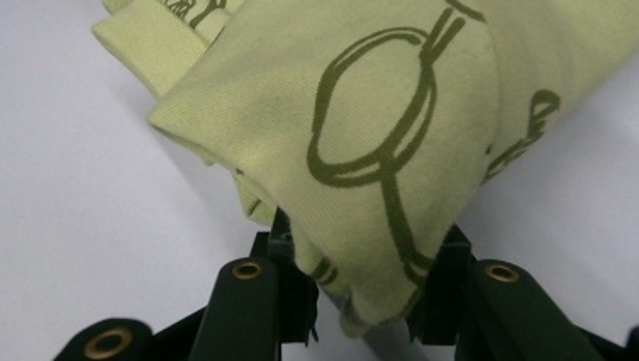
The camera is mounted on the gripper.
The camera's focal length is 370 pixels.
The distance separating point [183, 280] and the garment @ [365, 90] is roughly 8.6 cm.
The garment @ [365, 90] lies at roughly 6.4 cm from the camera.
The distance from the camera to point [53, 97] is 14.6 cm.
Between point [183, 280] and point [305, 304], the one that comes first in depth is point [305, 304].
From the look of it, point [563, 243] is 10.5 cm from the camera.
